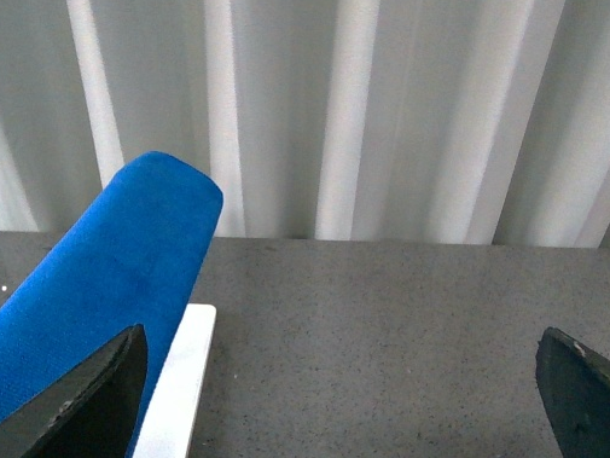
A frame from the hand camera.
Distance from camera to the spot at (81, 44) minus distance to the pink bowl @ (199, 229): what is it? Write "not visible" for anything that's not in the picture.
not visible

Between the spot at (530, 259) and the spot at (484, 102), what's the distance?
23.4 cm.

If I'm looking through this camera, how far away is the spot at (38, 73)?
57.4 cm.

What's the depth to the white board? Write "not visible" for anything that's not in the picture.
39.0 cm.

